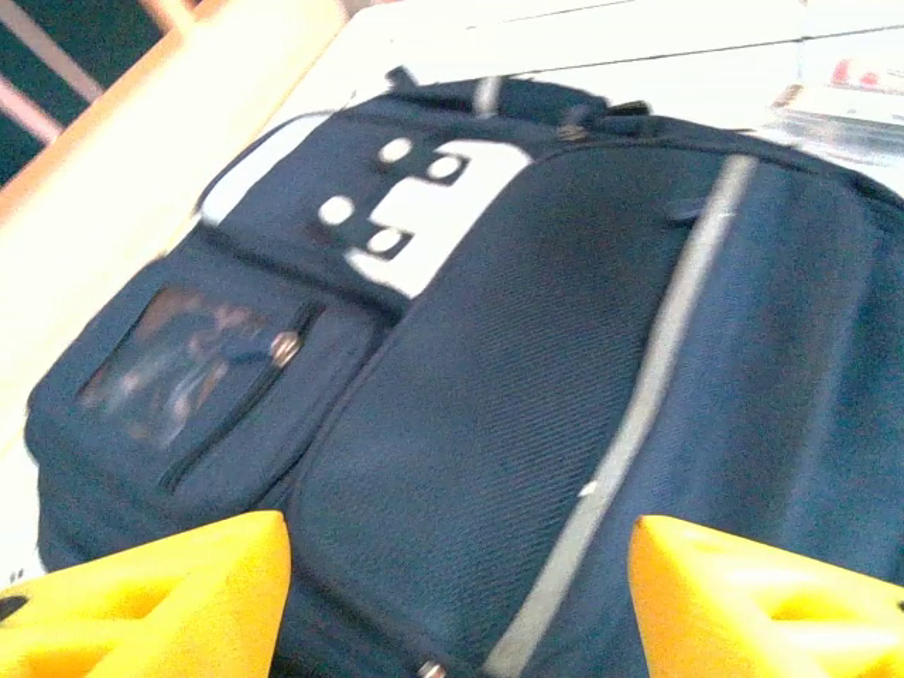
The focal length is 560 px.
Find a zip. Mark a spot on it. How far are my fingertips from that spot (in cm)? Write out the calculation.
Where the fingertips would meet: at (457, 545), depth ≈ 9.4 cm
Zip: at (287, 345), depth ≈ 26.9 cm
Ahead = object depth − fingertip depth = 26.9 − 9.4 = 17.5 cm
Right of the fingertips ≈ -7.9 cm
Down from the fingertips ≈ -3.3 cm
Straight-line distance = √(ahead² + right² + down²) = √(17.5² + (-7.9)² + (-3.3)²) = 19.5 cm
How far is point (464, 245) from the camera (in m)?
0.270
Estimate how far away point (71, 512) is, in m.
0.264
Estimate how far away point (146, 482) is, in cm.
24.3
